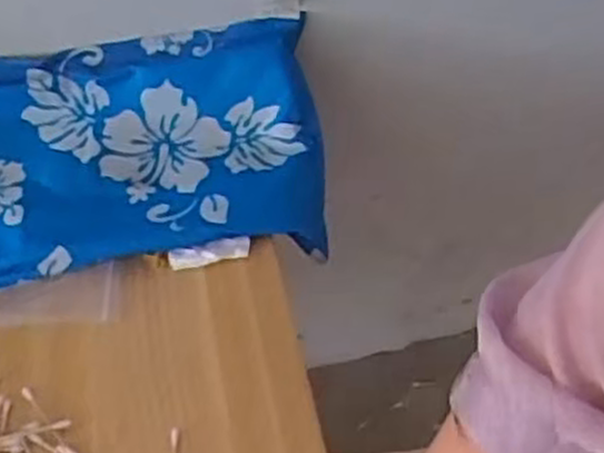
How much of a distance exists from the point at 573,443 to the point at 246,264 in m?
0.295

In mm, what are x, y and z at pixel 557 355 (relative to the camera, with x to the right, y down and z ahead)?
(102, 51, 350)

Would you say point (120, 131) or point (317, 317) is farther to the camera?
point (317, 317)

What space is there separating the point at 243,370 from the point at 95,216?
15.3 centimetres

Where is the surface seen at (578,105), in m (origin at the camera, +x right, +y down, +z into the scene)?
(0.231, -0.101, 0.718)

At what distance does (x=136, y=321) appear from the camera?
1.939ft

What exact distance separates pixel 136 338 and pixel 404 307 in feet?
1.372

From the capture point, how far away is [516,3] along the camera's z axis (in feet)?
1.923

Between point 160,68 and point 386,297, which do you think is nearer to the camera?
point 160,68

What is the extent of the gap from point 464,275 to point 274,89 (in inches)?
14.53

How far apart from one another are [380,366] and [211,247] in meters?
0.448

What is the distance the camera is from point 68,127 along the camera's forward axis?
63.3cm

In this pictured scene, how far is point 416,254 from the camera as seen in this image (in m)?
0.861

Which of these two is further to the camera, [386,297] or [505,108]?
[386,297]

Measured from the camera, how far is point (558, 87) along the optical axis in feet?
2.275

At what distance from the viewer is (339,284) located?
887mm

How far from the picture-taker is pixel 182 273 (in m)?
0.605

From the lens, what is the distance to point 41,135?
634mm

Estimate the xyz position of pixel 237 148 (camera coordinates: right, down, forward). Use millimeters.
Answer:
(-48, -58, 636)

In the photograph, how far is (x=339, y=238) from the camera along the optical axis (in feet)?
2.709

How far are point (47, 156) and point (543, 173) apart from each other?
437 millimetres

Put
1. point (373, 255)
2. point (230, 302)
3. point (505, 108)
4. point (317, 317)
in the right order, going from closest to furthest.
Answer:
point (230, 302)
point (505, 108)
point (373, 255)
point (317, 317)

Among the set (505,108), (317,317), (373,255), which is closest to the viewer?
(505,108)
